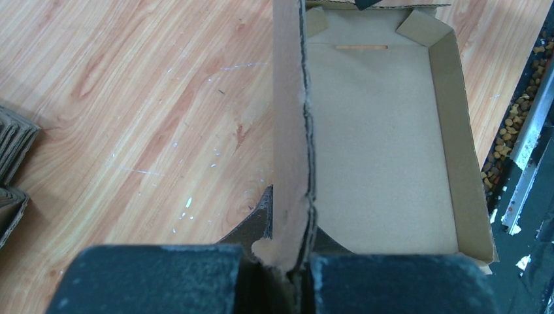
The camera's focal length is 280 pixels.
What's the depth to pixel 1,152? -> That's 220 mm.
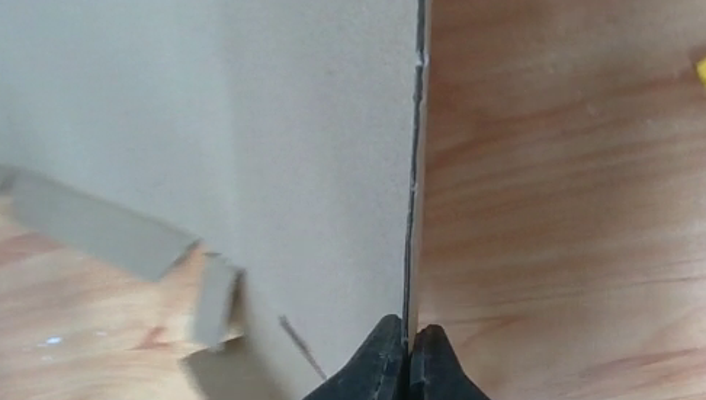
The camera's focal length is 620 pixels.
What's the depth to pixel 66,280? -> That's 350 mm.
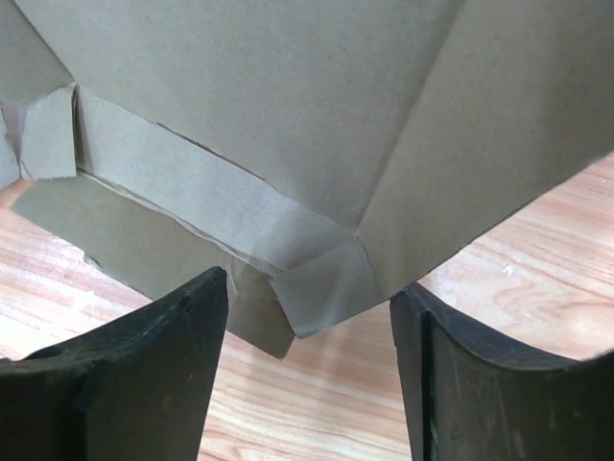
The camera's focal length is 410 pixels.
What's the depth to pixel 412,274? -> That's 120 mm.
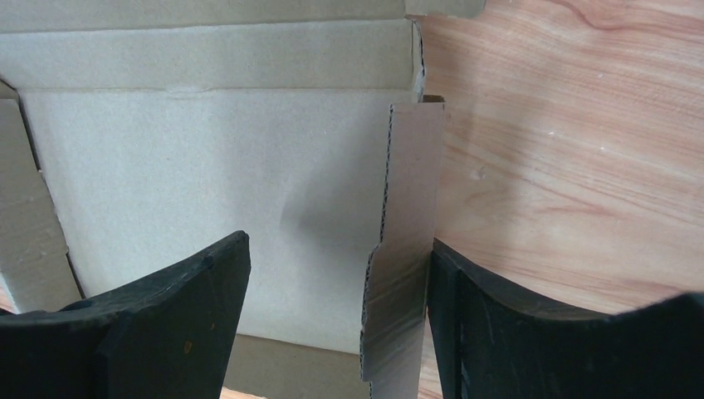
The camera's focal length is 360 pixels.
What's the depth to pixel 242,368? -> That's 198 mm.
